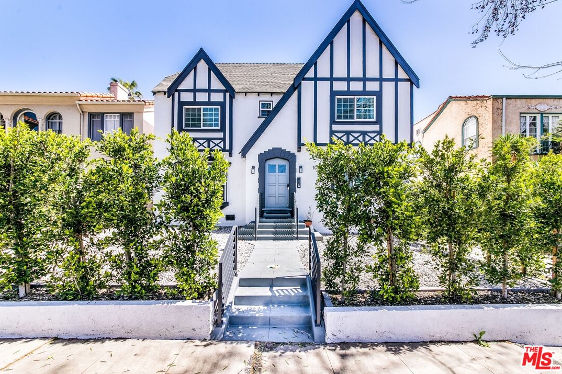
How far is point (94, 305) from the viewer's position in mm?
3841

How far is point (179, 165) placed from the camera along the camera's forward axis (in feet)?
13.9

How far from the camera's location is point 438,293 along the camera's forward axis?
4.65m

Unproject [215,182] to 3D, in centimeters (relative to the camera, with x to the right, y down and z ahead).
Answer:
(-114, -8, 439)

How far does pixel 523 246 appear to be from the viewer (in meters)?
4.12

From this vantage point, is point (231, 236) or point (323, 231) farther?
point (323, 231)

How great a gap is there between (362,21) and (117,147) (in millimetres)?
10921

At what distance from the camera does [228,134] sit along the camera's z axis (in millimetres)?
11937

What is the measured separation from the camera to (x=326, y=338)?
12.3 feet

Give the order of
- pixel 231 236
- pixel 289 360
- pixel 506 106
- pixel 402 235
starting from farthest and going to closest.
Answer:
pixel 506 106 → pixel 231 236 → pixel 402 235 → pixel 289 360

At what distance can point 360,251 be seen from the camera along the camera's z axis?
438 centimetres

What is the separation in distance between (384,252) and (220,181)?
309cm

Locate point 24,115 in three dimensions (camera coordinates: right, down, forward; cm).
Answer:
(-1345, -373, 1320)

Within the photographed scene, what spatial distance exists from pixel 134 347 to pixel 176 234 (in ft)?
5.47

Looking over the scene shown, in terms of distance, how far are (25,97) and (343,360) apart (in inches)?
712

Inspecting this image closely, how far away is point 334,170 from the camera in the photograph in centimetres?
439

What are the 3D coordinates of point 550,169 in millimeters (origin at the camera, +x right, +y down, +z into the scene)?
(4951, -317, 4635)

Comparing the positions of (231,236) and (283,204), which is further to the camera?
(283,204)

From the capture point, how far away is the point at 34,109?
42.5 ft

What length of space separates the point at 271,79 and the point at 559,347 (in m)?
13.4

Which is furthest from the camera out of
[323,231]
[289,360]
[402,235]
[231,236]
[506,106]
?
[506,106]

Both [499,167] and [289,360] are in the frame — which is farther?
[499,167]

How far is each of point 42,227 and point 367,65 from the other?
38.5ft
